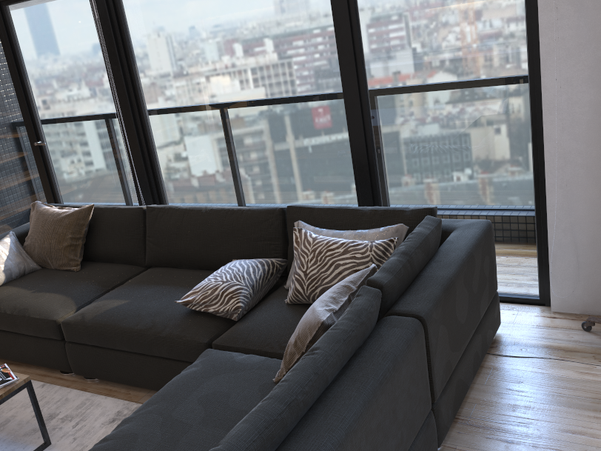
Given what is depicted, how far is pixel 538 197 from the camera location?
3.23m

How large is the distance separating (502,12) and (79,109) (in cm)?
291

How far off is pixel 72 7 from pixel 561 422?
3.72m

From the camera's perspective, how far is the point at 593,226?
3095 millimetres

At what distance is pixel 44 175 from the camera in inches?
194

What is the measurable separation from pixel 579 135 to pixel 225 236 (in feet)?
5.90

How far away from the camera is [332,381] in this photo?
6.47 feet

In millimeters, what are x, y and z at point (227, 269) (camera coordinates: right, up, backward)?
(-352, -214, -3155)

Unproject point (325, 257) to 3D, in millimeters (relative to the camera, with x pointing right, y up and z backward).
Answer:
(107, -138, -2860)

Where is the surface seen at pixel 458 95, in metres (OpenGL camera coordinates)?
(0.78, 0.64, -3.26)

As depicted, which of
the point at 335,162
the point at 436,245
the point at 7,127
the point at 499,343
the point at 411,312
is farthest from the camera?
the point at 7,127

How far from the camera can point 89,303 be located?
11.5 ft

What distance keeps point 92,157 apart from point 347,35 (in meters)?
2.20

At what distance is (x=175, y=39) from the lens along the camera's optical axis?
13.0 ft

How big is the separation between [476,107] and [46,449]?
2.54 metres

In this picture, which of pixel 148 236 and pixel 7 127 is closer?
pixel 148 236

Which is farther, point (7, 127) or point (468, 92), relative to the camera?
point (7, 127)

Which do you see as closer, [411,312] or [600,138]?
[411,312]

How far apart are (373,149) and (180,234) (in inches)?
45.8

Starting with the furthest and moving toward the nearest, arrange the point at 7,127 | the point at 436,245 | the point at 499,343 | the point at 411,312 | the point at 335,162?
the point at 7,127 > the point at 335,162 > the point at 499,343 > the point at 436,245 > the point at 411,312

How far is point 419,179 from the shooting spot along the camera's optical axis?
11.5 ft

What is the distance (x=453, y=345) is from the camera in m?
2.54

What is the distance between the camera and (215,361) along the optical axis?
2.62 m
